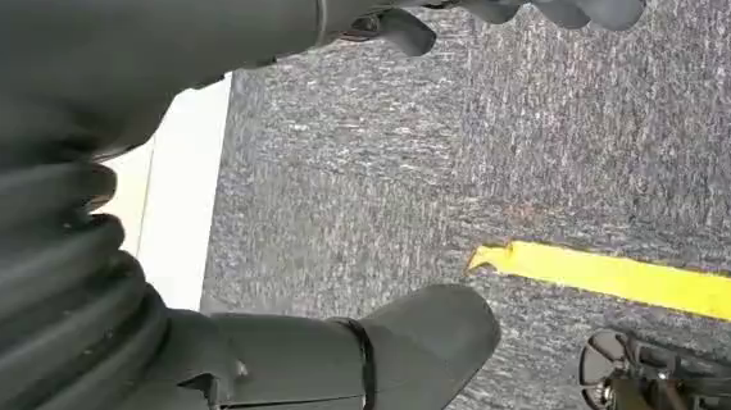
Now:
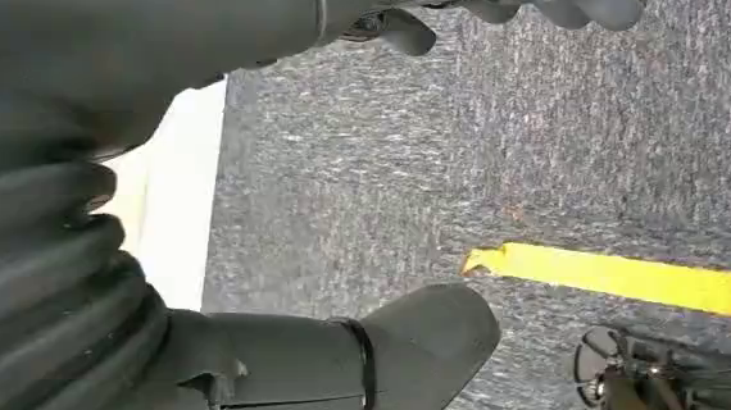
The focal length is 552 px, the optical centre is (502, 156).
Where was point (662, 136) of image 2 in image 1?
[676, 138]
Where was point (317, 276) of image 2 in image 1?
[320, 267]
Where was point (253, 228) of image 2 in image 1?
[256, 217]
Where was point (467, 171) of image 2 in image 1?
[476, 166]
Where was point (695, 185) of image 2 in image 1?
[709, 189]
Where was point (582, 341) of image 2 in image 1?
[588, 343]
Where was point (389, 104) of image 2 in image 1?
[397, 96]
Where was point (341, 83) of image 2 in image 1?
[350, 74]
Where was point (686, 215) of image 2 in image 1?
[699, 220]
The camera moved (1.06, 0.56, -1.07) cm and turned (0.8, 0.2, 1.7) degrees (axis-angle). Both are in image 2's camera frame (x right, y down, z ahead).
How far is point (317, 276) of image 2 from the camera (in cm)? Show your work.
In image 1: (320, 267)
Lens distortion: small
With the camera's turn undone = (320, 267) rotated by (-0.8, -0.2, -1.7) degrees = (321, 281)
Shift in y = 281 - 276 = 5 px, too small to triangulate
Depth by eye ≈ 96.5 cm
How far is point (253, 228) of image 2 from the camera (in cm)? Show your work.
In image 1: (256, 217)
Lens distortion: small
With the camera's turn undone = (256, 217) rotated by (-0.8, -0.2, -1.7) degrees = (255, 232)
Shift in y = 232 - 228 = 4 px, too small to triangulate
Depth by eye ≈ 108.3 cm
